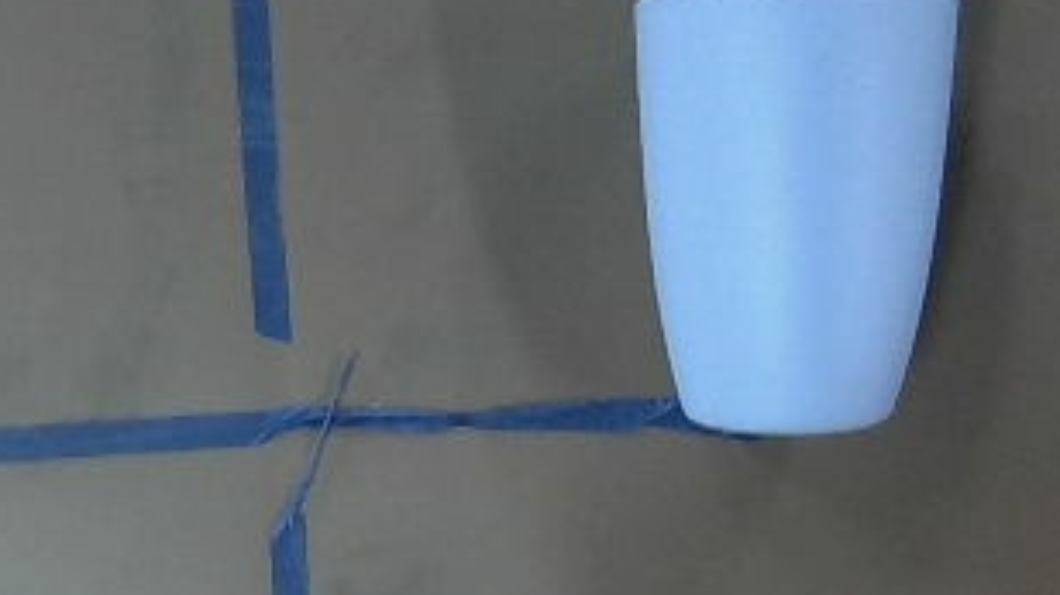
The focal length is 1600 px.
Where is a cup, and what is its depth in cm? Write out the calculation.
Location: (796, 98)
Edge pixels: (648, 204), (937, 204)
Size in the image = 937 - 648 = 289 px
Physical size ~ 7.0 cm
Depth = focal length * physical size / size in the image = 1600 * 7.0 / 289 = 38.8 cm
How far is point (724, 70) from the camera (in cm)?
37.5
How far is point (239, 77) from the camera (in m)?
0.434
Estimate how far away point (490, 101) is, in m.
0.437
